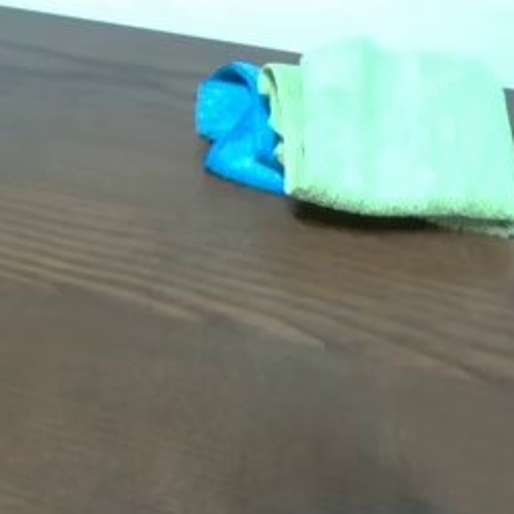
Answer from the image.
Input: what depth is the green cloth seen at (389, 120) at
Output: 381 mm from the camera.
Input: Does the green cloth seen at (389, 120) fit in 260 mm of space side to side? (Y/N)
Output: Y
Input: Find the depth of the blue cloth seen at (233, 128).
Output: About 423 mm.
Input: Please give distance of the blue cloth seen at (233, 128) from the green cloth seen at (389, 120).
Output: 101 mm or so.
